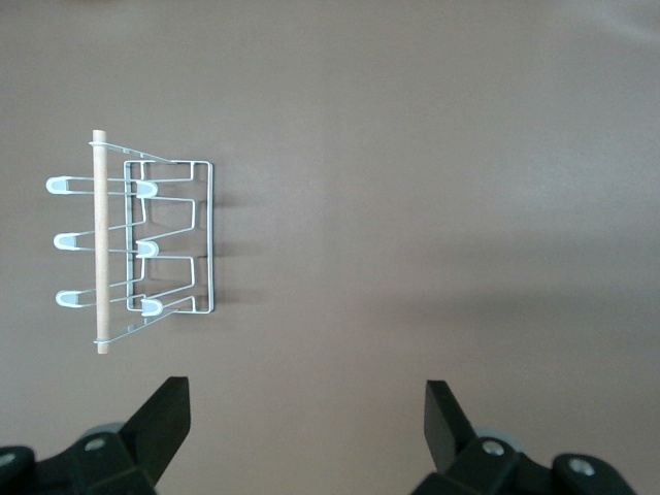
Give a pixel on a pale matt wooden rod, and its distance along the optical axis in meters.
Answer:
(101, 241), 0.443 meters

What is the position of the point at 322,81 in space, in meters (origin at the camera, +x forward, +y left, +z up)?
(0.575, 0.016, 0.245)

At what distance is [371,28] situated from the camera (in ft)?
1.854

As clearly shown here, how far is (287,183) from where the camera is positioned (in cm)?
59.0

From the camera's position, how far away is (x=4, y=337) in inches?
25.02

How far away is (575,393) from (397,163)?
0.431 m

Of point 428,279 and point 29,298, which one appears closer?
point 428,279

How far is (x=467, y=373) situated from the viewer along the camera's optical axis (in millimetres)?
595

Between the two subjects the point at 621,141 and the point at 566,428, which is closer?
the point at 621,141

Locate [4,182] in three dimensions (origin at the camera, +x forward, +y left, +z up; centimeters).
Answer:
(61.6, 51.0, 10.9)

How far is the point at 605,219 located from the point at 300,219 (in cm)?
43.9

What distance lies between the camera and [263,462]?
0.625 meters

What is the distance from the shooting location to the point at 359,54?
569mm

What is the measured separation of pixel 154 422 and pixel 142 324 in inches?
19.16

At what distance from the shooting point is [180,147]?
595 millimetres

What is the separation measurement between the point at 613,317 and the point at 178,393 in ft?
2.089

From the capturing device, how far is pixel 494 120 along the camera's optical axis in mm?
565

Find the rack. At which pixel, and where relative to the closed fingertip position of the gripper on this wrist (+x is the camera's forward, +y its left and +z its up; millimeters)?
(169, 239), offset (442, 238, 81)
